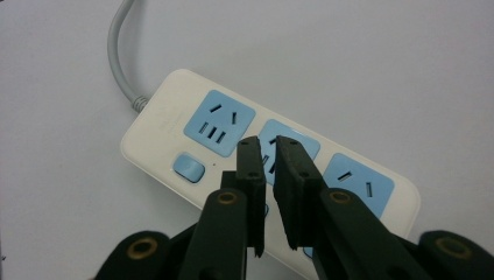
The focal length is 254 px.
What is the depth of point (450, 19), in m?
0.189
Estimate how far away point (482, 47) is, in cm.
17.9
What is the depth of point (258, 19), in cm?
21.0
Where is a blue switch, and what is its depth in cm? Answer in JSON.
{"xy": [189, 167], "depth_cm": 14.6}
